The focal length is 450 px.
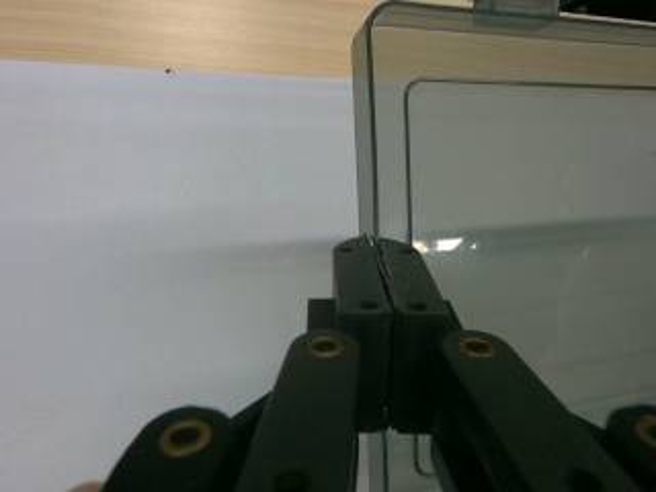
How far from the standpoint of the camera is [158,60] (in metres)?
0.234

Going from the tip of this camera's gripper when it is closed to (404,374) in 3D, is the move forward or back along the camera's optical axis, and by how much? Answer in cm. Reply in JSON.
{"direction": "back", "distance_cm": 3.5}

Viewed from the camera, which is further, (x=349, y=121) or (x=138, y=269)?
(x=349, y=121)

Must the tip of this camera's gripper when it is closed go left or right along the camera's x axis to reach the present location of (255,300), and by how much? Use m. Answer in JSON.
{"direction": "left", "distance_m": 0.039}

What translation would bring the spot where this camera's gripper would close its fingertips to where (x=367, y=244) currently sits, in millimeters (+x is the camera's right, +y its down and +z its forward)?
(-1, -8, 5)

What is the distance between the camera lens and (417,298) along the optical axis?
8.2 cm

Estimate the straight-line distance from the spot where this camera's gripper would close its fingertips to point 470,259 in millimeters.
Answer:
78

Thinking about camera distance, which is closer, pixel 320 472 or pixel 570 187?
pixel 320 472

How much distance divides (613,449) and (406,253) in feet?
0.190

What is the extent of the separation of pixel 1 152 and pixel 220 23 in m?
0.137

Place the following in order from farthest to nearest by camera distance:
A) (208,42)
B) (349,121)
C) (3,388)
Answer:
(208,42) > (349,121) > (3,388)

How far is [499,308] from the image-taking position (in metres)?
0.177

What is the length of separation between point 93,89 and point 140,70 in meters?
0.022

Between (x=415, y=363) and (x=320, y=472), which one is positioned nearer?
(x=320, y=472)

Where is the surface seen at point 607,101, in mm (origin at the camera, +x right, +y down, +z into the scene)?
(130, -67, 203)

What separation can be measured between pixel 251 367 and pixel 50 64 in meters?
0.157

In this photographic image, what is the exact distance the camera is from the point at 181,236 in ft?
0.576

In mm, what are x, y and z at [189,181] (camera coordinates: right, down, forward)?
(-57, -27, 186)

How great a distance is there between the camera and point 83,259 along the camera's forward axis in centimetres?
16.4

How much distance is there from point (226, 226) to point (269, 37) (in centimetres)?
13.5

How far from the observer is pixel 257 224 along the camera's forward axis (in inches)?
7.27

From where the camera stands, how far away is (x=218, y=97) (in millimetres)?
206

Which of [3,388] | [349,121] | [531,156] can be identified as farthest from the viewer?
[349,121]

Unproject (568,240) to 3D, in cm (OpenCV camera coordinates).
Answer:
(10.5, -0.2, 19.0)

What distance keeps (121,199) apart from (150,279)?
36mm

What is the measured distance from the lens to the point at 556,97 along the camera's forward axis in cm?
19.6

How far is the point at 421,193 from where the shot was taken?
17.5 centimetres
